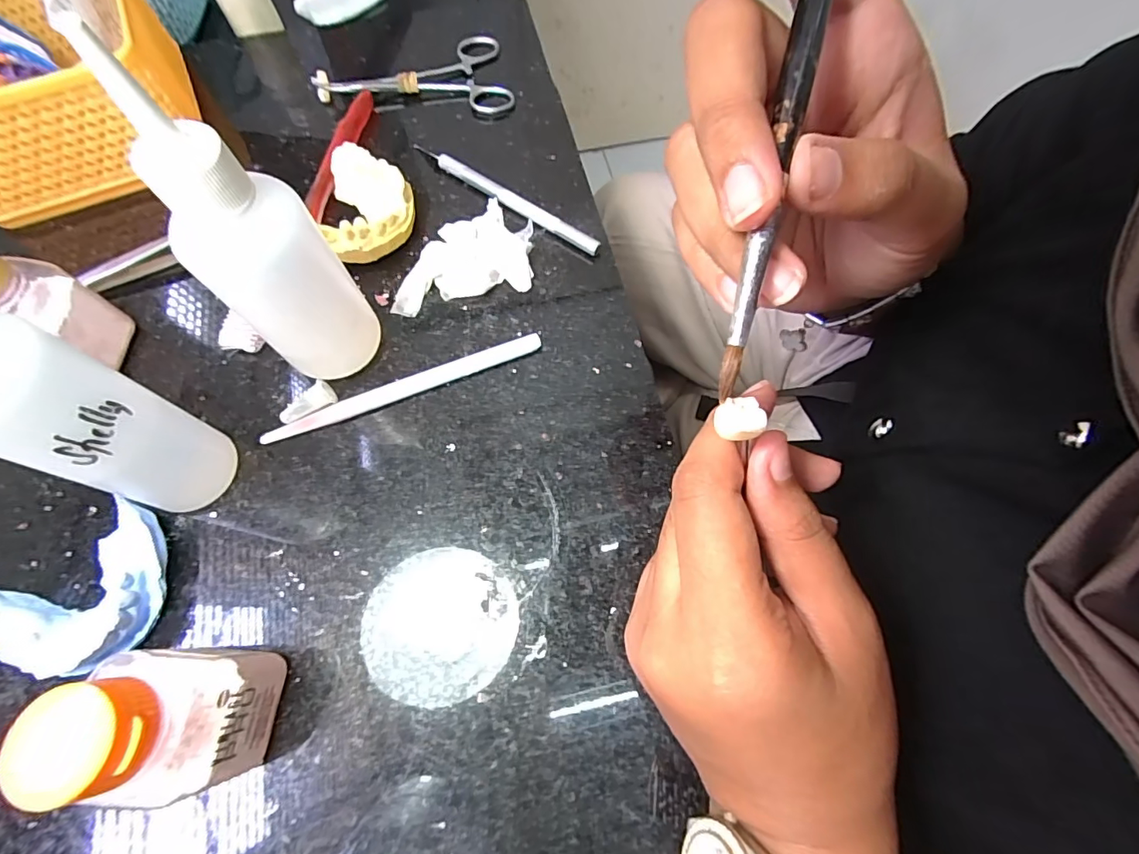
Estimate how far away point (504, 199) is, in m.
0.284
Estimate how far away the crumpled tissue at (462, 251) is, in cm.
27.0
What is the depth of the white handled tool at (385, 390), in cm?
24.4
